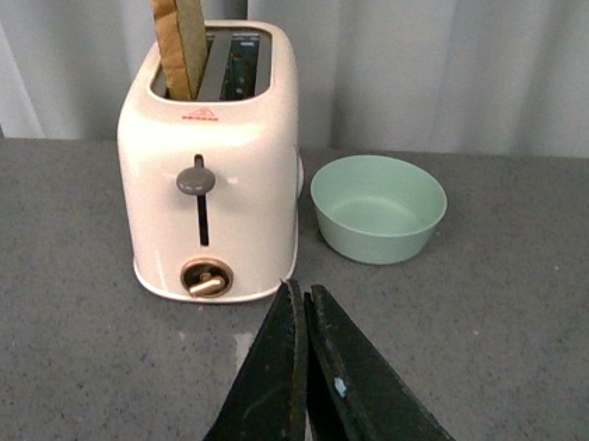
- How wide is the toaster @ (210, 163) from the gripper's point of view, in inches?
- 4.8 inches
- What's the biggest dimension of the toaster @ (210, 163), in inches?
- 7.0 inches
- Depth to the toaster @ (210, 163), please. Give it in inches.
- 14.1 inches
